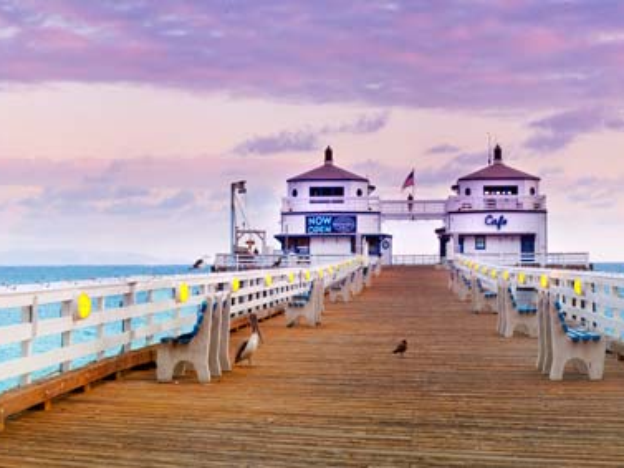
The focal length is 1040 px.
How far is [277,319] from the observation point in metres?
20.7

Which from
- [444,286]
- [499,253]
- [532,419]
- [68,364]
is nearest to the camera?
[532,419]

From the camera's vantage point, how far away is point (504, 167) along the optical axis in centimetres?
6835

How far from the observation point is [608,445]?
22.7 feet

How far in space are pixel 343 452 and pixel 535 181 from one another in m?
62.0

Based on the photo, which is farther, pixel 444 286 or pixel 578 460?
pixel 444 286

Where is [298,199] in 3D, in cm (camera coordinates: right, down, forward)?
(-83, -228, 6859)

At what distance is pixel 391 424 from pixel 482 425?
2.29 feet

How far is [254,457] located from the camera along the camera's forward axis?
22.0 ft

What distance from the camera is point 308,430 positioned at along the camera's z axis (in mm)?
7692

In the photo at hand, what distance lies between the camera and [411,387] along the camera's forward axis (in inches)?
400

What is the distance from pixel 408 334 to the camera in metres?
16.8

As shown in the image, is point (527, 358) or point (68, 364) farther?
point (527, 358)

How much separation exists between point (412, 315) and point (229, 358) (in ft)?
33.8

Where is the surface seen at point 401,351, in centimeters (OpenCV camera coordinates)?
(114, 149, 1315)

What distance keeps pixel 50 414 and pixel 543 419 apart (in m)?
3.92

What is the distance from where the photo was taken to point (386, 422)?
805 cm

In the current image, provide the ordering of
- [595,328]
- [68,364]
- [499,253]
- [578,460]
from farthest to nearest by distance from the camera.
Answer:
1. [499,253]
2. [595,328]
3. [68,364]
4. [578,460]

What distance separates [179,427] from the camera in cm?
789

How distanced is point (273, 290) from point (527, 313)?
9557 millimetres

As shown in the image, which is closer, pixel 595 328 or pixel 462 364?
pixel 462 364

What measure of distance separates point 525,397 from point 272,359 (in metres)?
4.24

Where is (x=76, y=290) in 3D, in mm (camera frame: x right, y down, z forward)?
(-2176, 525, 9977)
